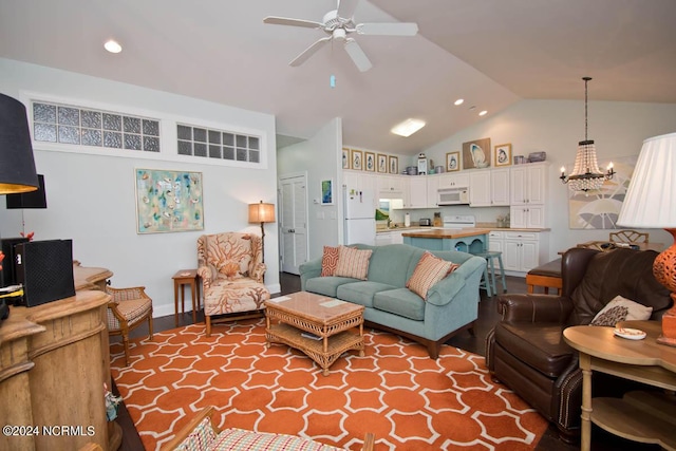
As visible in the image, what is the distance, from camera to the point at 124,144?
3941 mm

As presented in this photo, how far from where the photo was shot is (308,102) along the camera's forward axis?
504cm

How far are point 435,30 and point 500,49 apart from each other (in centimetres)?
87

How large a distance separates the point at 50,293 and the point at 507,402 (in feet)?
8.60

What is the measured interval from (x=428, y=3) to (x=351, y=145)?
3.60m

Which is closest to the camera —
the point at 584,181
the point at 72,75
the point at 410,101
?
the point at 72,75

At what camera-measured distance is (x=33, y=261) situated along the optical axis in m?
1.32

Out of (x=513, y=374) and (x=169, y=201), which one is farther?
(x=169, y=201)

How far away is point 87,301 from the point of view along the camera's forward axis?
143 cm

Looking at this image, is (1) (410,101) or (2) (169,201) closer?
(2) (169,201)

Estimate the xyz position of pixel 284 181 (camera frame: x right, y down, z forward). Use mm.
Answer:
(-1116, -928, 6957)

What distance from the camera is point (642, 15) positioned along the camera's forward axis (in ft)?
8.66

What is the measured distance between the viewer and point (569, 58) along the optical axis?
153 inches

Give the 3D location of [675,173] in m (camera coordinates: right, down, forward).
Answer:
(1.36, -0.21, 1.34)

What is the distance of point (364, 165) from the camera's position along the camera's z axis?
7.05 meters

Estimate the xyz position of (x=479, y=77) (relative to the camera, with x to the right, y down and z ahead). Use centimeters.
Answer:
(224, -235, 529)

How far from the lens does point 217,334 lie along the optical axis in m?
3.57

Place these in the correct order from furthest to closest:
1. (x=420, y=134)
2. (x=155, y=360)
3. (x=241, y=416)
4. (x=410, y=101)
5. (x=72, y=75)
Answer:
(x=420, y=134), (x=410, y=101), (x=72, y=75), (x=155, y=360), (x=241, y=416)

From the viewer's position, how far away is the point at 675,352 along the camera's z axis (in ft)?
4.47

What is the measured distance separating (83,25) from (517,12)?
398 cm

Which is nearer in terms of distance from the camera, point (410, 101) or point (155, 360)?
point (155, 360)

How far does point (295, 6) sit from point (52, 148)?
9.58 feet

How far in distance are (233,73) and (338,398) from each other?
12.3 ft
